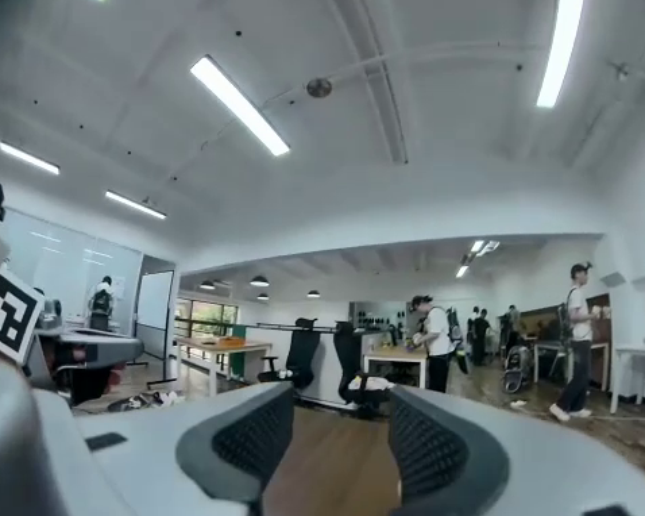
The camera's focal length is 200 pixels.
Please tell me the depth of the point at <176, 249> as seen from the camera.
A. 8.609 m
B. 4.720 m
B

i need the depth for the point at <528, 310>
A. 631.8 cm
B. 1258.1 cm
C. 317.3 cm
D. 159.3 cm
C

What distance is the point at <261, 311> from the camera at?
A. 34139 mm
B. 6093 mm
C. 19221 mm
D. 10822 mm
B

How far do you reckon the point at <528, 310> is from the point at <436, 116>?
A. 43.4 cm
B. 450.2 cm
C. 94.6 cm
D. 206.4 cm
B

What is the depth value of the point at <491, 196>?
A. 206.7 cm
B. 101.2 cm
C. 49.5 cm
A

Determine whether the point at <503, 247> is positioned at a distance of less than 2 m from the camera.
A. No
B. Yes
A

